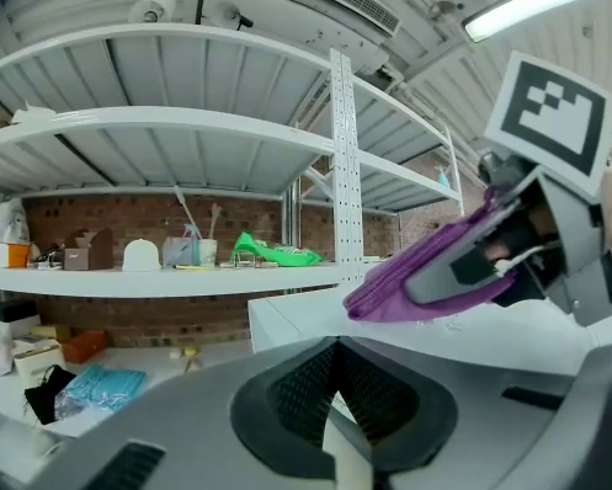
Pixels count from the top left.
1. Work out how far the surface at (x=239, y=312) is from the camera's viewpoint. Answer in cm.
105.1 centimetres.
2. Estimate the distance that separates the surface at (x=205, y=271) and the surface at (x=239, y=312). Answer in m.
0.738 metres.
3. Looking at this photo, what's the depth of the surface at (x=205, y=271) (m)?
0.412 metres.
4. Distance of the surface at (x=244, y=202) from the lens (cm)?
109.4 centimetres.
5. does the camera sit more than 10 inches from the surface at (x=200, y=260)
Yes.
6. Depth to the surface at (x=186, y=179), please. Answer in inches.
33.6 inches.
